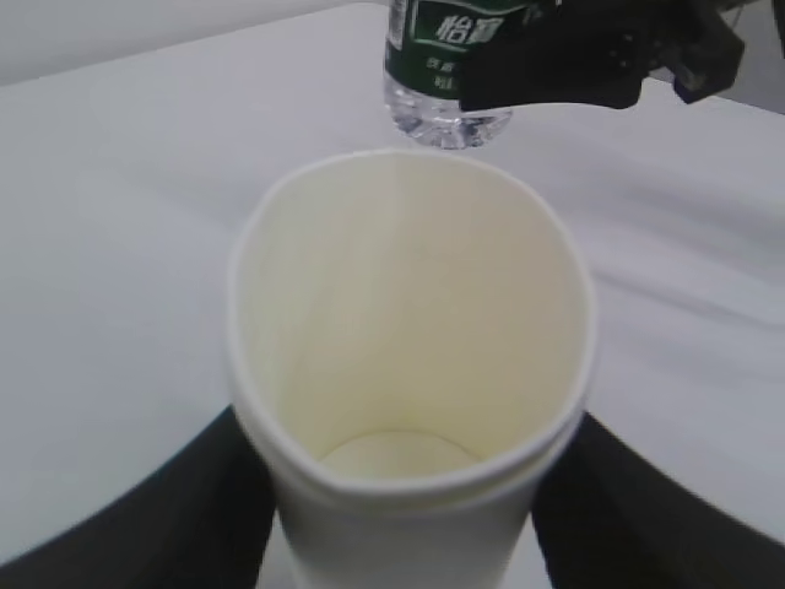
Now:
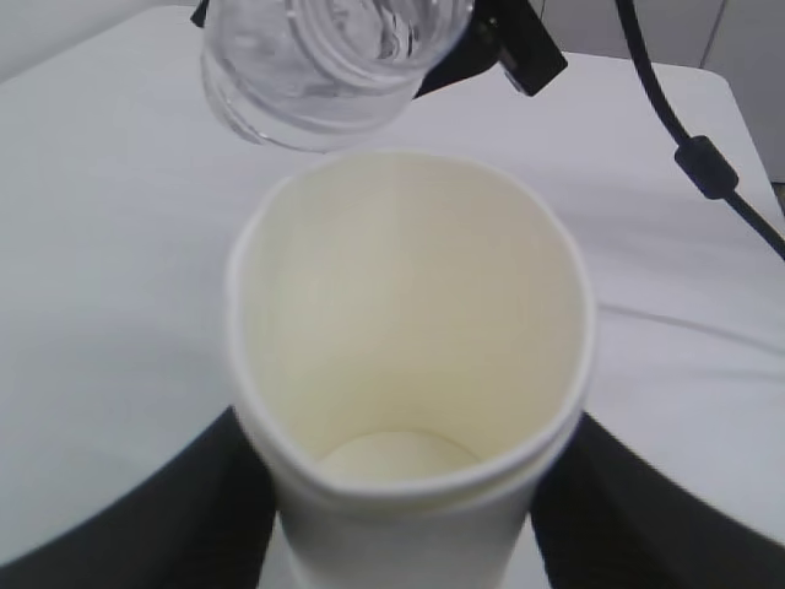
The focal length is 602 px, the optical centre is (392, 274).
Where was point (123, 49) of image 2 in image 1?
[329, 28]
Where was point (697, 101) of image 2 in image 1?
out of view
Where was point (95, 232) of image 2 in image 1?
[296, 145]
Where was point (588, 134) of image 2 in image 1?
[755, 165]
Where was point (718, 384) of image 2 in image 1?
out of view
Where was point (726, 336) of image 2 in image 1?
out of view
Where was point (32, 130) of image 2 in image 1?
[252, 69]
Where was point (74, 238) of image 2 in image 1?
[280, 146]
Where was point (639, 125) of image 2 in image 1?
out of view
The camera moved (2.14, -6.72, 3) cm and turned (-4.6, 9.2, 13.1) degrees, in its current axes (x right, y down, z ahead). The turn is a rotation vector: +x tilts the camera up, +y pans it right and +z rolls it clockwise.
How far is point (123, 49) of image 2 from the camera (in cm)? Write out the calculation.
Match in image 1: (329, 28)
Lens distortion: small
Without the rotation = (329, 28) rotated by (4.6, -9.2, -13.1) degrees = (160, -7)
Shift in y = -7 - 49 = -56 px
Pixels from centre = -7 - 274 = -281 px
Depth = (focal length * move down - pixels from centre * move ahead) / shift = (602 * (-6.72) - (-281) * 3) / (-56) = (-4045.44 - (-843)) / (-56) = -3202.44 / (-56) = 57.2 cm
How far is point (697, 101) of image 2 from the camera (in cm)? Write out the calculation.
Match in image 1: out of view, so can't triangulate
Estimated depth: about 51.5 cm
